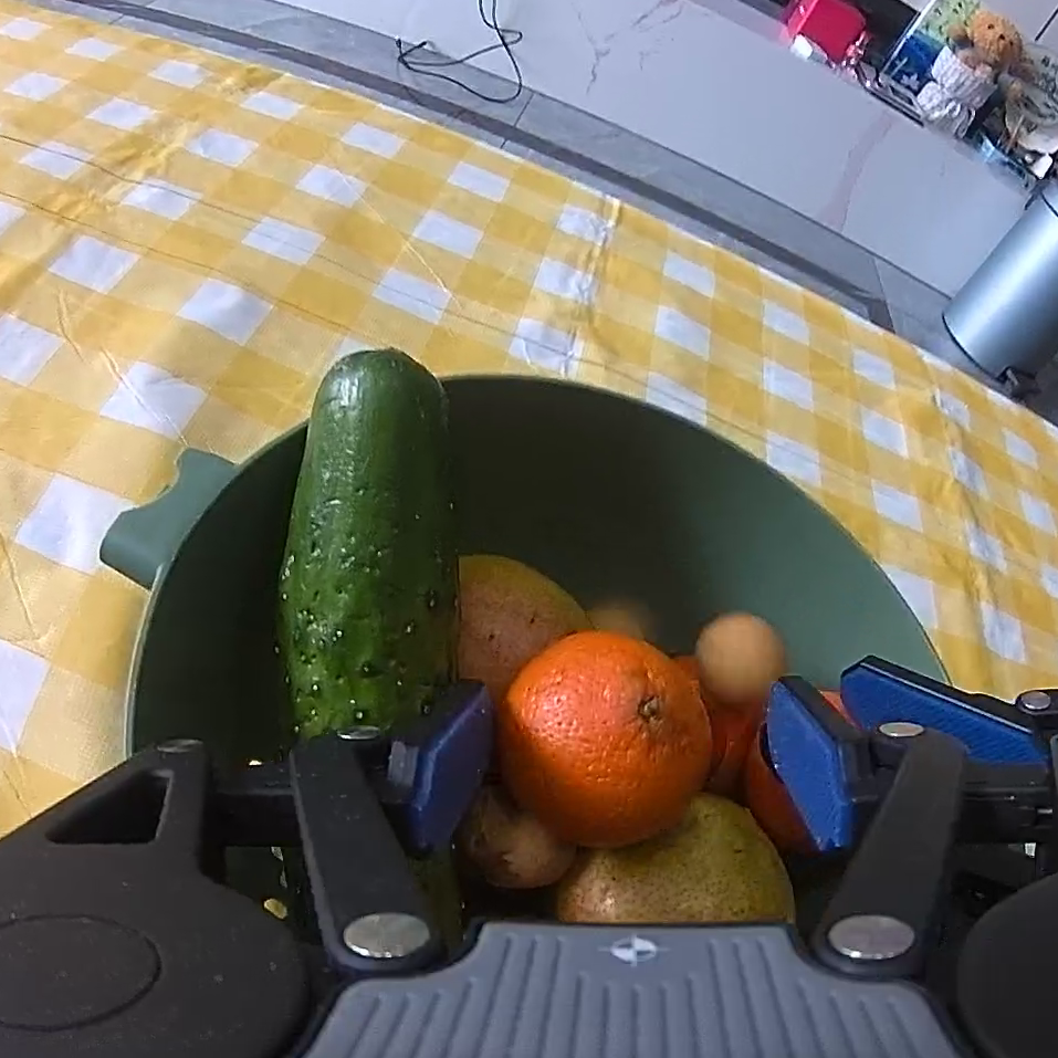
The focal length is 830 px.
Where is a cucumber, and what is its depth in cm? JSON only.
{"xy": [366, 582], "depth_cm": 14.8}
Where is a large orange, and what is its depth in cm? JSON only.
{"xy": [606, 746], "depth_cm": 14.3}
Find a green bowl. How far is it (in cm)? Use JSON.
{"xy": [606, 492], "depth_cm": 23.2}
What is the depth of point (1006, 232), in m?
1.611
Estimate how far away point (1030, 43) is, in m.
1.490
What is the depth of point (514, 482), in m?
0.220
